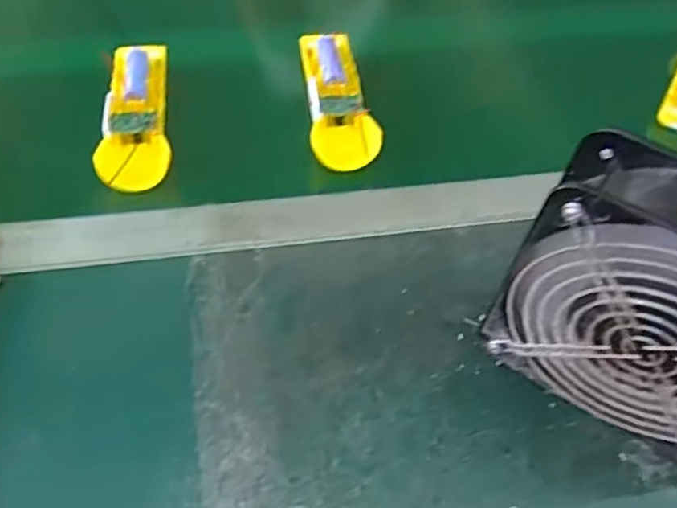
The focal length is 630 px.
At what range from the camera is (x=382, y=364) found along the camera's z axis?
1.254 ft

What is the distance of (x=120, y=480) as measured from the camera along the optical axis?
1.088 feet

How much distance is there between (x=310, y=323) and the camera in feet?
1.30

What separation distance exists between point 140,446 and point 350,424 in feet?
0.39

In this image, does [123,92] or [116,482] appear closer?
[116,482]

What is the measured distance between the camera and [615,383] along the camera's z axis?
341 millimetres

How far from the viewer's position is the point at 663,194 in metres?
0.29

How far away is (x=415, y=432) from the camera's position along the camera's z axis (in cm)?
35.8

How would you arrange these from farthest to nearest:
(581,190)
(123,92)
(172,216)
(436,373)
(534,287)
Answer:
(123,92)
(172,216)
(436,373)
(534,287)
(581,190)

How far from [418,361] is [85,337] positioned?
204 millimetres

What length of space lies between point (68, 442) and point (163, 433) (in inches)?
2.04

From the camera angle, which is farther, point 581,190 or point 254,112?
point 254,112

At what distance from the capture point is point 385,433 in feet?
1.17

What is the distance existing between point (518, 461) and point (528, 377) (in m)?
0.05

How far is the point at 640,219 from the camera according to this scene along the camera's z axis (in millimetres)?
270

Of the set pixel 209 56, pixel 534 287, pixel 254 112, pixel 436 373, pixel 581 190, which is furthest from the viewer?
pixel 209 56

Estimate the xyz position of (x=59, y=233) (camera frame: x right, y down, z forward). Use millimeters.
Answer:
(-189, -14, 417)

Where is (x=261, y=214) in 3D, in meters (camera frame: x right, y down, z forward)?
(-0.055, -0.028, 0.445)

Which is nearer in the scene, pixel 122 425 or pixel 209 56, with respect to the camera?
pixel 122 425

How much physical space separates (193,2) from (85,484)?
1.00 m

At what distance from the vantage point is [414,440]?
1.165 feet

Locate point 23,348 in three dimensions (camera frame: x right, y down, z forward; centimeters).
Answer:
(-18.8, 5.6, 36.5)

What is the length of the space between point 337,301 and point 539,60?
3.200 feet
